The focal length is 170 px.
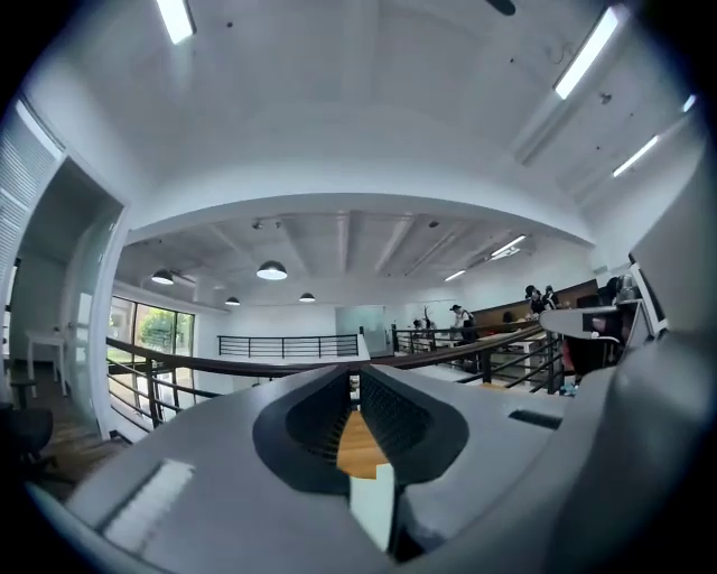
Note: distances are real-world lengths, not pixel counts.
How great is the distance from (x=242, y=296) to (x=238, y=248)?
3193 millimetres

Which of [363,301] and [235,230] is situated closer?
[235,230]

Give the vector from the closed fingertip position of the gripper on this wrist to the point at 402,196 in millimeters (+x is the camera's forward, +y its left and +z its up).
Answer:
(1098, -354, 740)

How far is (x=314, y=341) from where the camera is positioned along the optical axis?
6.65 meters

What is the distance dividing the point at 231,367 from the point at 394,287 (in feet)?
23.36

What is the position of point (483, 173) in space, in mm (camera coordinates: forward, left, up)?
(1464, -1464, 1287)

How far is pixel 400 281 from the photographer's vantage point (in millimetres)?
7577

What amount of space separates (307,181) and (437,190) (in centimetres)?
107.8

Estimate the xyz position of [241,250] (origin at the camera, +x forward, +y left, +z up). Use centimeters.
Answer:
(431.9, 334.1, 99.1)

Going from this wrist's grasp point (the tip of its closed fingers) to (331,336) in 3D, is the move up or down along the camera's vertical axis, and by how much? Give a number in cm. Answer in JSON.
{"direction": "down", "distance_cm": 209.0}

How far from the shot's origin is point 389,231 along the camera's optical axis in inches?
180.06

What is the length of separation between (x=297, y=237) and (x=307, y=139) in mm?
3253

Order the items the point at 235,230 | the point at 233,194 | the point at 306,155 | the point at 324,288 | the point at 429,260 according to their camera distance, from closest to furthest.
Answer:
the point at 233,194, the point at 306,155, the point at 235,230, the point at 429,260, the point at 324,288

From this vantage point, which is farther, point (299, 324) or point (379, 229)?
point (299, 324)

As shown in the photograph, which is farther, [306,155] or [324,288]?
[324,288]

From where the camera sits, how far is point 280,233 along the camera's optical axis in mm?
3941

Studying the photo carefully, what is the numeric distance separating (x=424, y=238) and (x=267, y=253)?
15.492 ft

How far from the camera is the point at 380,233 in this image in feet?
15.35

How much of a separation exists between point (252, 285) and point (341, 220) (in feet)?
17.06

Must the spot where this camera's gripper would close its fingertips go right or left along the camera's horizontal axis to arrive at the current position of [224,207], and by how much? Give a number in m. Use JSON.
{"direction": "left", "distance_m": 1.072}

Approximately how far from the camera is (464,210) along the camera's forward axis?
132.8 cm

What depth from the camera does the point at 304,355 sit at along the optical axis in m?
6.48

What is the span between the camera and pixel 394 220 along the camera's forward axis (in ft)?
13.41

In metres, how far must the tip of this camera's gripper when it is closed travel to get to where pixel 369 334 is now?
7.71

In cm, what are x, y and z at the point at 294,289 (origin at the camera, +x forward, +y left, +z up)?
(686.6, 262.2, -22.1)

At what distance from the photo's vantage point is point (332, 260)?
599.1cm

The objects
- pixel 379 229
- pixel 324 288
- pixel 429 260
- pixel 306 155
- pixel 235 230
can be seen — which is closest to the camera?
pixel 306 155
